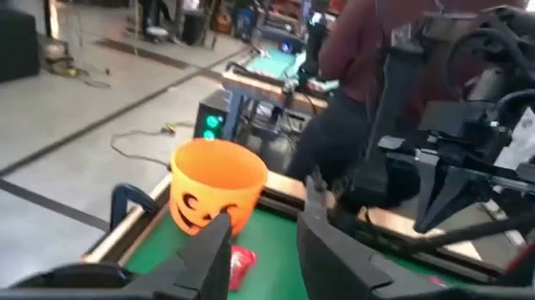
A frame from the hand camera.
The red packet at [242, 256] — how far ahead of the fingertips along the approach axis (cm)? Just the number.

33.9

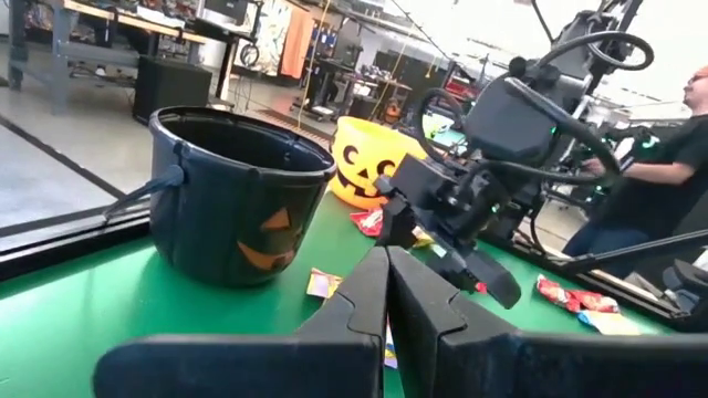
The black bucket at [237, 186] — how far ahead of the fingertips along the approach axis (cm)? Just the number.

16.4

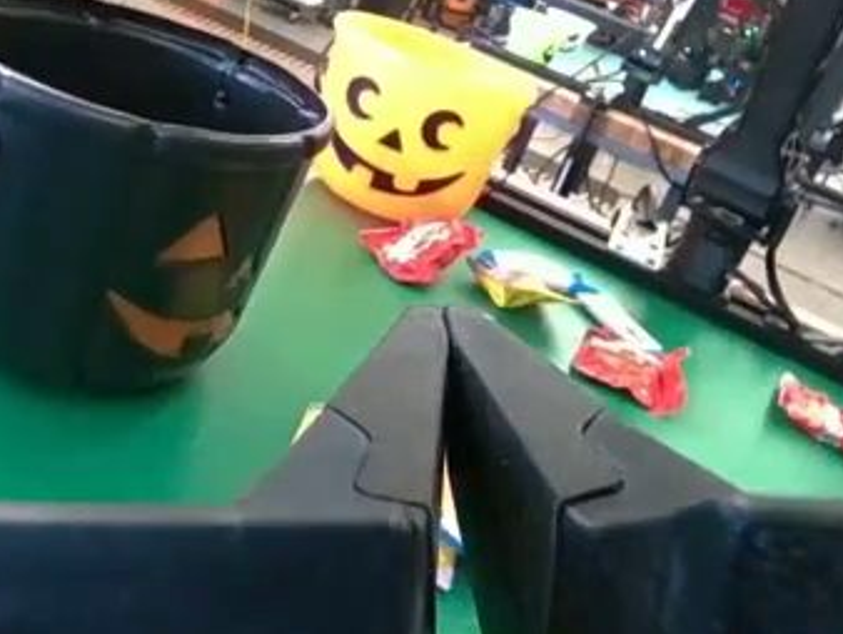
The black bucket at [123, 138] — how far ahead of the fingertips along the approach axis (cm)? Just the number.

16.3

